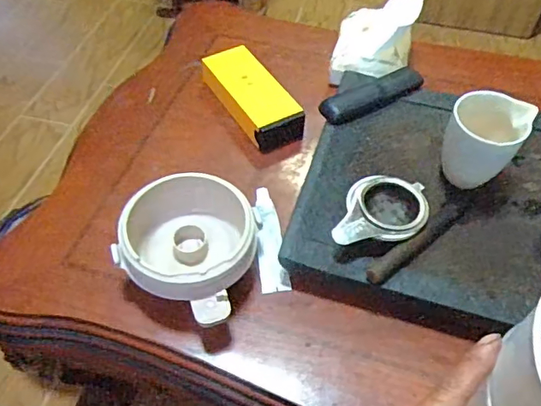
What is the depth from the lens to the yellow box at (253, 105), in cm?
65.3
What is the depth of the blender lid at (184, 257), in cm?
48.3
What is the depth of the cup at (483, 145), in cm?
52.7
